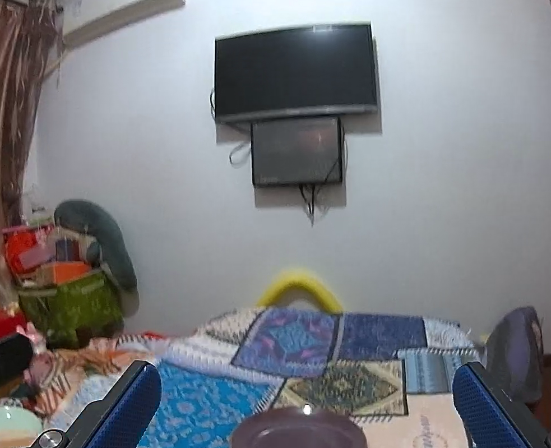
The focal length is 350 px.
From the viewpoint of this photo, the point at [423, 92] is 4.5 ft away.
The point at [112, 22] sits 5.4 ft from the camera.
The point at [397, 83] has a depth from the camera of 4.6 ft.
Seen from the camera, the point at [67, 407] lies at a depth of 1.6 ft.
